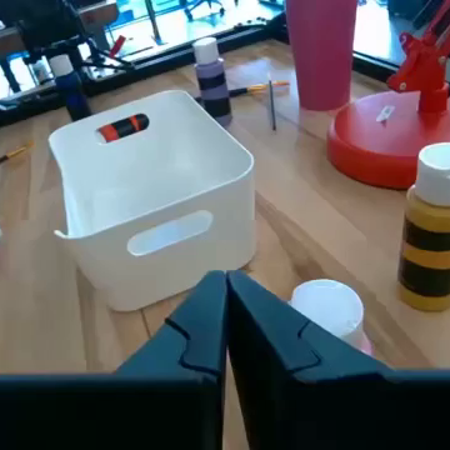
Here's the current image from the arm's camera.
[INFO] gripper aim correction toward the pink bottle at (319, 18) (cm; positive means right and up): 11.8, 10.5
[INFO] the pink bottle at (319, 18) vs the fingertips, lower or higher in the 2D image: higher
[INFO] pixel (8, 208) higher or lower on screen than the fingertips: higher
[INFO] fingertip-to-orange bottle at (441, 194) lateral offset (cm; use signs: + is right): 11.0
